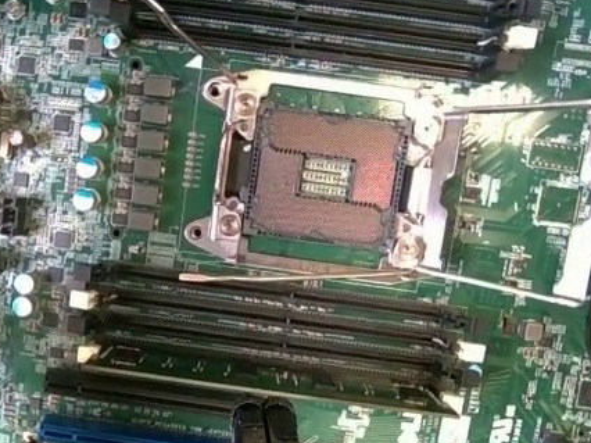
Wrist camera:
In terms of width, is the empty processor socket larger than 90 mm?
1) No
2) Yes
1)
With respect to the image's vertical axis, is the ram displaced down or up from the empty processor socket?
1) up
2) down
2)
